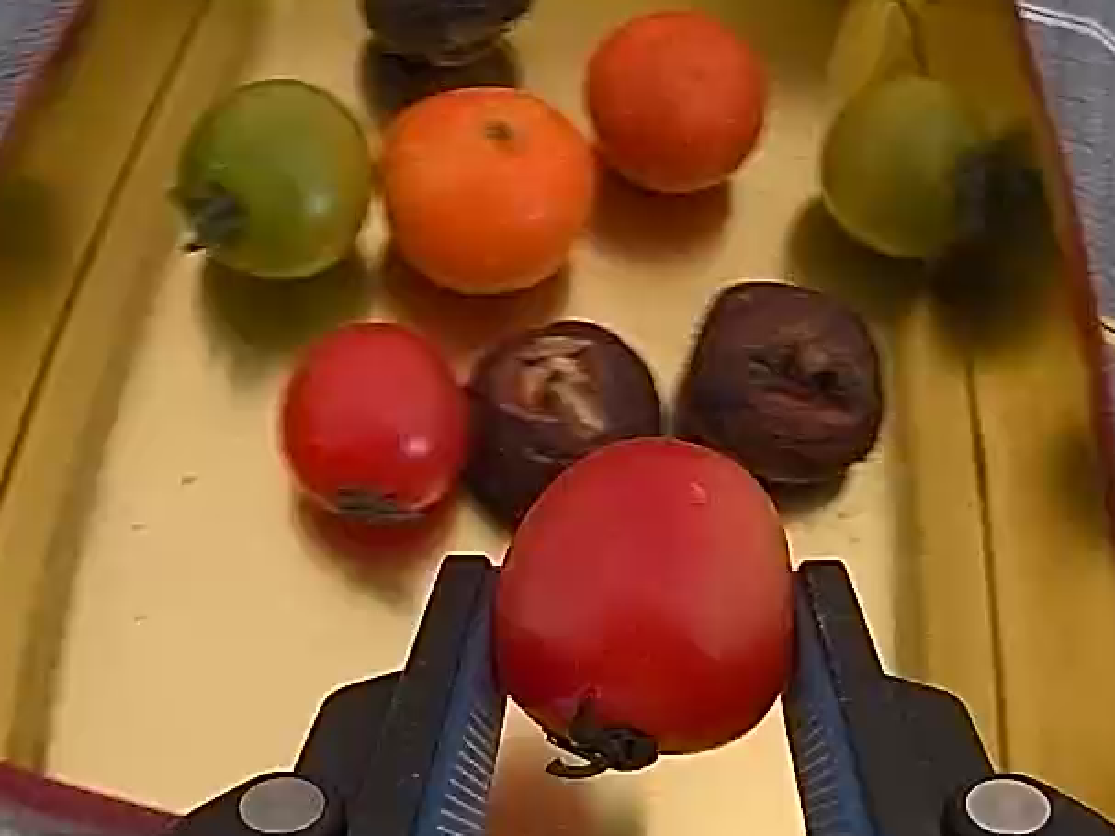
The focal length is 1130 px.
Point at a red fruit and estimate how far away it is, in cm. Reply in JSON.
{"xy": [647, 590], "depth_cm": 10.4}
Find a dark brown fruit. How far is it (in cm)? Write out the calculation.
Location: (779, 383)
Edges: (691, 354), (883, 418)
Size in the image = √((883 − 691)² + (418 − 354)²) = 202 px
True size ≈ 3.5 cm
Distance = focal length × true size ÷ size in the image = 1130 × 3.5 ÷ 202 = 19.6 cm
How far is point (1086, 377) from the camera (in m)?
0.172
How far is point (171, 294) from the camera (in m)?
0.203
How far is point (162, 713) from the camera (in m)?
0.159
